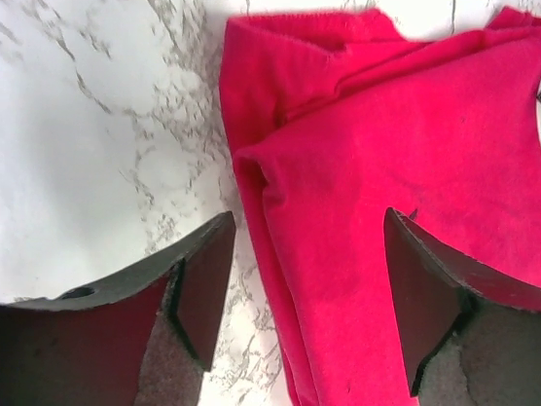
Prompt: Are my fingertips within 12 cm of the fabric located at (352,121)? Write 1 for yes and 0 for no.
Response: 1

